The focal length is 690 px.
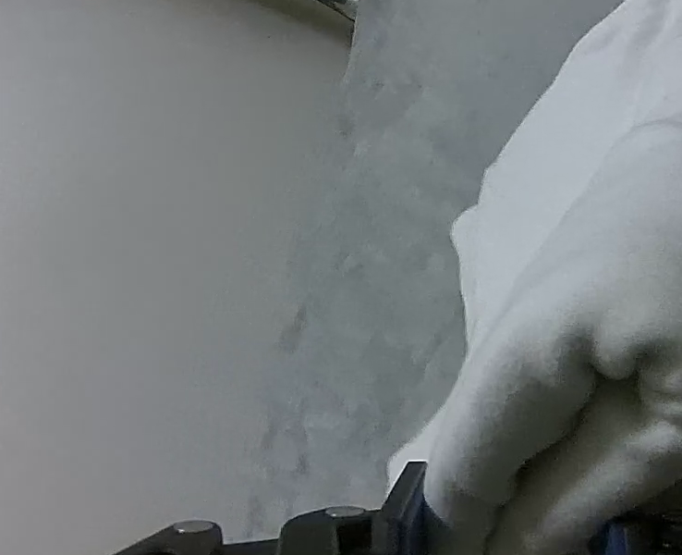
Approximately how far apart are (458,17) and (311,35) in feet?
6.957

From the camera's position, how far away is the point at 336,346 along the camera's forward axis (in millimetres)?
563

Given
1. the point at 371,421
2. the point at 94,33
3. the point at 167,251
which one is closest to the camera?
the point at 371,421

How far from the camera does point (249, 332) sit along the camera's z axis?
163.4 centimetres

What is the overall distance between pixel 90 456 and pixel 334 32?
201.3 centimetres

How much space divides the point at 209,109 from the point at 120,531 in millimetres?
1320

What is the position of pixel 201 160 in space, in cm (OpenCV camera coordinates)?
(-40.6, -33.1, 193.6)

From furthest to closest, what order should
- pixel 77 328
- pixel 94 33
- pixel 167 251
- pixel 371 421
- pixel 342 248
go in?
pixel 94 33 → pixel 167 251 → pixel 77 328 → pixel 342 248 → pixel 371 421

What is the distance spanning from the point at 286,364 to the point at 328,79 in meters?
1.966

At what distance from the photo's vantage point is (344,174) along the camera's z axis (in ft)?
2.729

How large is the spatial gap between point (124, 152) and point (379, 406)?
5.180 feet

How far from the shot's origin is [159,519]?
1.253 metres

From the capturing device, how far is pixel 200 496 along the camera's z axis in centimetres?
132.2

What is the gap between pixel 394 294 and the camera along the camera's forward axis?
48.7cm

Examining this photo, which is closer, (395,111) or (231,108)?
(395,111)

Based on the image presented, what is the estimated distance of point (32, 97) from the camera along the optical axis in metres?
1.786

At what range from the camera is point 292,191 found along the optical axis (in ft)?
6.615

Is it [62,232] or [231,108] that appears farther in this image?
[231,108]

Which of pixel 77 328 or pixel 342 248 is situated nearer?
pixel 342 248

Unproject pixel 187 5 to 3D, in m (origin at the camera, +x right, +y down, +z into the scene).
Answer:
(-0.616, -1.005, 2.409)

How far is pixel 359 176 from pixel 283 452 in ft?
1.011

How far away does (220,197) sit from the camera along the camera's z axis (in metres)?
1.870

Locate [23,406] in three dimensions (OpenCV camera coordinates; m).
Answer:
(-0.652, 0.241, 1.269)
